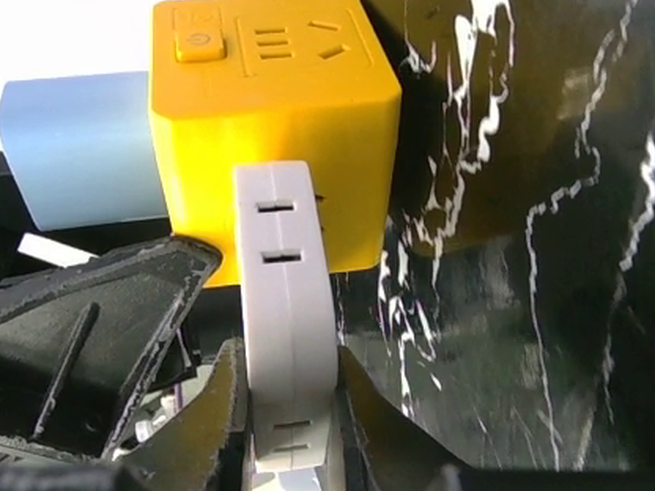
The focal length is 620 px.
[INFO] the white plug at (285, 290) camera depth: 10.9 cm.
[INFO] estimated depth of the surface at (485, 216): 12.8 cm.
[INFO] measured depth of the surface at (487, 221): 12.8 cm.
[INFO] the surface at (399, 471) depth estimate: 7.4 cm.
